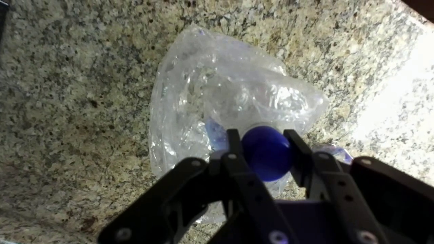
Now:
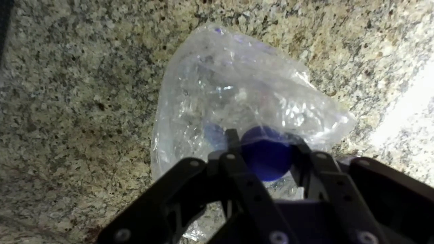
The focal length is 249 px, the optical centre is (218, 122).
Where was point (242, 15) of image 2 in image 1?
[223, 18]
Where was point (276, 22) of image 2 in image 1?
[254, 24]
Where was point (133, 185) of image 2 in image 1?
[125, 178]
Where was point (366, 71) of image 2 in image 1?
[336, 67]
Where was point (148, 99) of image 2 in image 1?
[138, 95]
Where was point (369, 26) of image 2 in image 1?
[337, 27]
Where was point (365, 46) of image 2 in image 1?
[334, 44]
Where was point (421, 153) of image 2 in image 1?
[388, 140]
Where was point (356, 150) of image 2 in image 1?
[330, 139]
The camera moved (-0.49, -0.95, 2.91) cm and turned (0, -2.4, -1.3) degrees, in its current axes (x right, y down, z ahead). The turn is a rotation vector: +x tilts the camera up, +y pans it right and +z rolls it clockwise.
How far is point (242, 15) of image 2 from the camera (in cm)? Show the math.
In image 1: (223, 18)
Lens distortion: small
With the camera's turn undone = (223, 18) rotated by (0, 2.4, 1.3) degrees = (236, 18)
Parallax in x = 236 - 242 = -6 px, too small to triangulate
Estimated depth ~ 29.3 cm
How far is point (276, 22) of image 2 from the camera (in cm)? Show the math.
In image 1: (254, 24)
Lens distortion: small
With the camera's turn undone = (254, 24) rotated by (0, 2.4, 1.3) degrees = (267, 24)
Parallax in x = 267 - 276 = -9 px, too small to triangulate
Estimated depth ~ 29.7 cm
